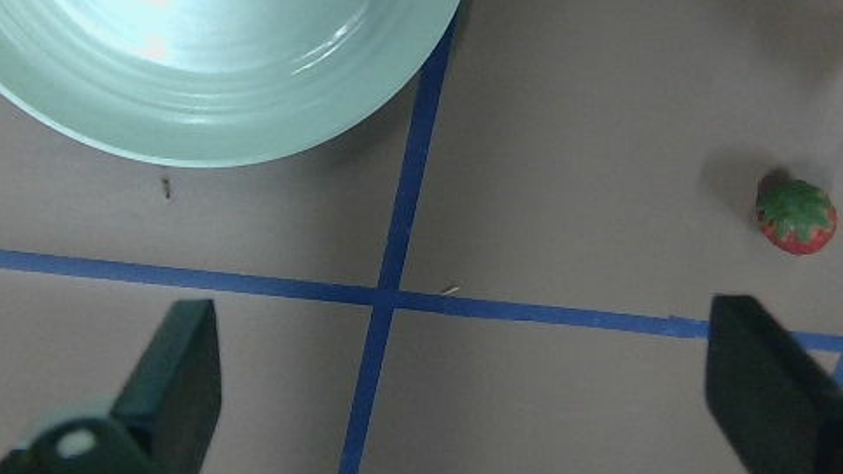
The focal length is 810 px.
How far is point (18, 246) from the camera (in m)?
0.34
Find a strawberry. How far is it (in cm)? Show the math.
Location: (796, 216)
Endpoints: (785, 182), (809, 253)
Size in pixels = √((809 − 785)² + (253 − 182)²) = 75 px
Actual size ≈ 3.1 cm
Distance = focal length × actual size / size in pixels = 810 × 3.1 / 75 = 33.5 cm
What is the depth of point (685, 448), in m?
0.42
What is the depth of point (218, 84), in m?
0.31
